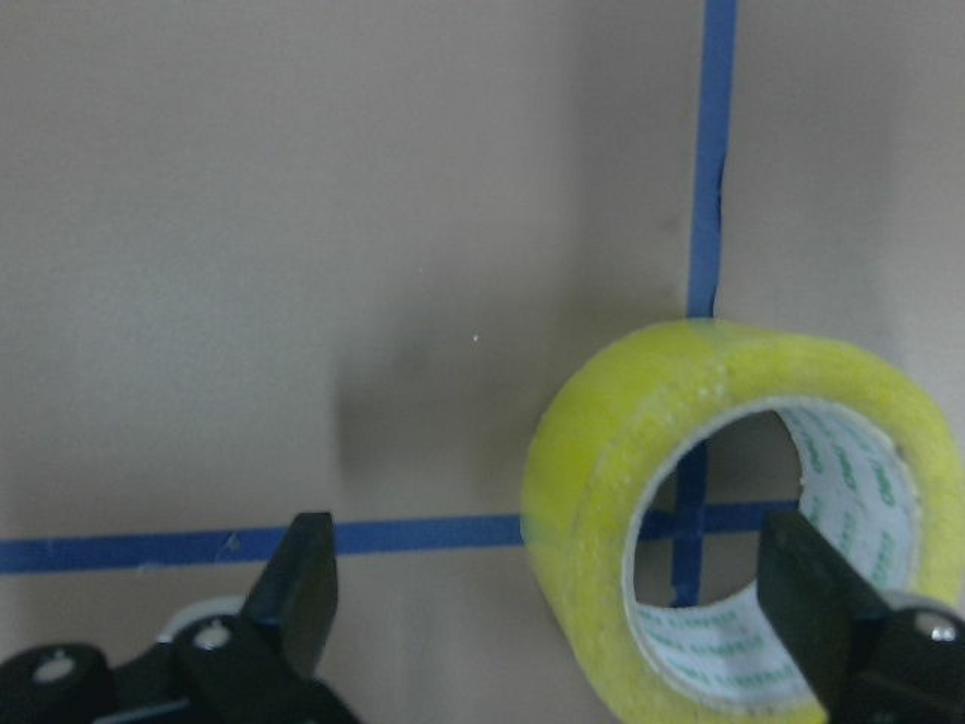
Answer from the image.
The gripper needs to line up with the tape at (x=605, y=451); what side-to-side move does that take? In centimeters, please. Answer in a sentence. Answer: I need to move sideways to line up with the tape at (x=605, y=451), and the move is 1.4 centimeters to the right.
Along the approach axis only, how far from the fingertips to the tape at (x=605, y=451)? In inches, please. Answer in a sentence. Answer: Only counting the approach direction, the tape at (x=605, y=451) is forward of the fingertip plane by 0.4 inches.
